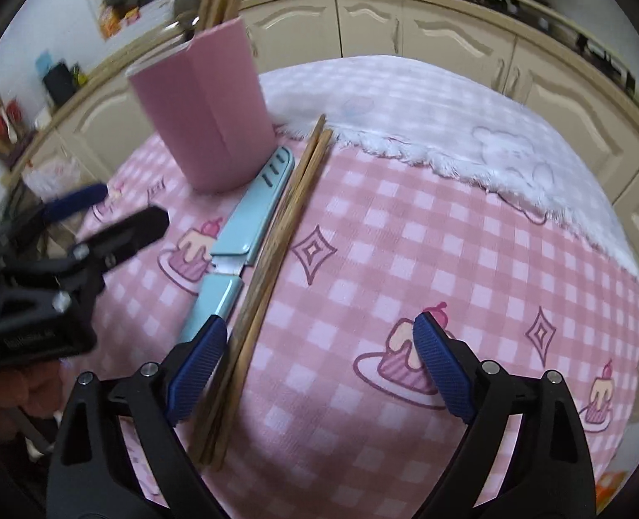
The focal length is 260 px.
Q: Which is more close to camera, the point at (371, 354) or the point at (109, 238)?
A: The point at (109, 238).
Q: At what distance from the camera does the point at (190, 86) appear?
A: ~97 millimeters.
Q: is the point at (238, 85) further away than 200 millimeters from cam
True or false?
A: False.
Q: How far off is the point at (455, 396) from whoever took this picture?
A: ~69 millimeters.
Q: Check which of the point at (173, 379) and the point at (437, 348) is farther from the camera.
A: The point at (437, 348).
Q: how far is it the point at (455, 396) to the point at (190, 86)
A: ~179 millimeters.
